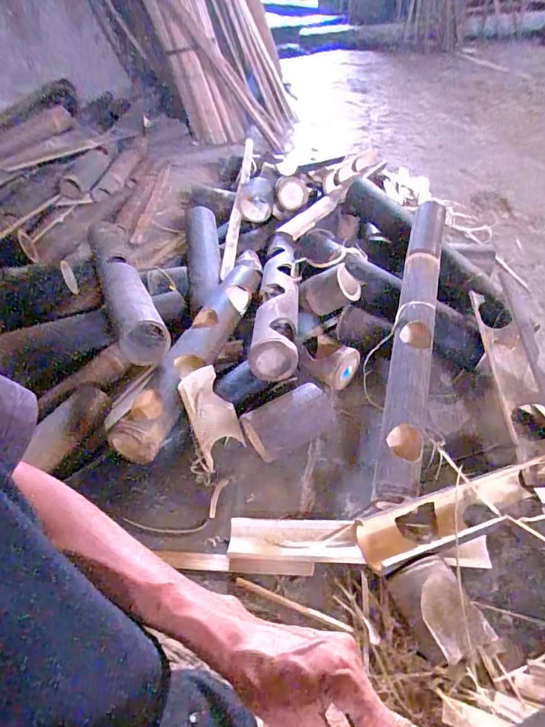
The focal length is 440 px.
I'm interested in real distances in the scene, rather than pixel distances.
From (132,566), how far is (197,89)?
1944mm

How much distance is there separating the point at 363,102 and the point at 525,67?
2.457 feet

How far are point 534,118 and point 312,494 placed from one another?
235.8 cm

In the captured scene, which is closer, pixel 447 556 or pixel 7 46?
pixel 447 556

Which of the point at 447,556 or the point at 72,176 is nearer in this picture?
the point at 447,556

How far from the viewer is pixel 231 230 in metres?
1.11

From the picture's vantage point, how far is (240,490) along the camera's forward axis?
2.216 ft

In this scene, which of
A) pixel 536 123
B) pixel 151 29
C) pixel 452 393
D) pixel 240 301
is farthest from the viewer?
pixel 536 123

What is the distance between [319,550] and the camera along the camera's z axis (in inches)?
23.27

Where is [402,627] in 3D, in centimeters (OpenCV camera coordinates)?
(15.0, 30.4, 50.5)

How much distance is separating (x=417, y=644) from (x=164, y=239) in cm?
105.7

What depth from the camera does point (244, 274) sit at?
3.077 ft

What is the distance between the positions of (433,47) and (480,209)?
1.29m

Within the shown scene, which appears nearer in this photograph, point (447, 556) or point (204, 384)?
point (447, 556)

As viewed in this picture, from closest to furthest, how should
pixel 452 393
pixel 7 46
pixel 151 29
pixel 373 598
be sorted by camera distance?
pixel 373 598 < pixel 452 393 < pixel 7 46 < pixel 151 29

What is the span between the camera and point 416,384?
71.8 centimetres

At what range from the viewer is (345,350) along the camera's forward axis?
77.0 cm

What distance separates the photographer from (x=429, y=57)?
210.0 cm

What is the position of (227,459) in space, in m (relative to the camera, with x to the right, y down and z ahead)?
(-0.071, 0.150, 0.688)

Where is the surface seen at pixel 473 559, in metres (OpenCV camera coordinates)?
(0.263, 0.256, 0.572)

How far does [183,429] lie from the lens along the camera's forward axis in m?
0.67

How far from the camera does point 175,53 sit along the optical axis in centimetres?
174.1

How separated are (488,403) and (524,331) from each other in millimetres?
139
